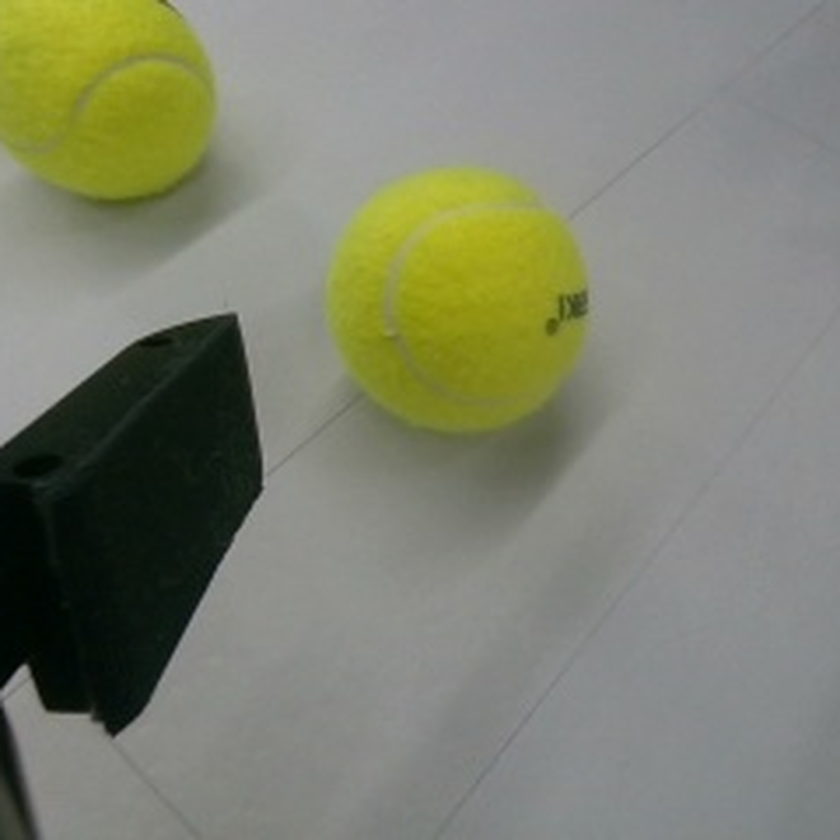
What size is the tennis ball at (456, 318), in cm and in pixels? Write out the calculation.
Actual span ≈ 6.3 cm
Edges: (456, 169), (456, 432)
Apparent span = 432 − 169 = 263 px
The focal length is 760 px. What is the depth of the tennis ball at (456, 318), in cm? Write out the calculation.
Depth = focal length × actual span ÷ apparent span = 760 × 6.3 ÷ 263 = 18.2 cm
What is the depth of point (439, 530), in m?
0.196
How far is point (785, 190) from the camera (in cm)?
28.3
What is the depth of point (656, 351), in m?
0.235
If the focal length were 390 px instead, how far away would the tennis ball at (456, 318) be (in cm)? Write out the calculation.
Depth = focal length × actual span ÷ apparent span = 390 × 6.3 ÷ 263 = 9.3 cm
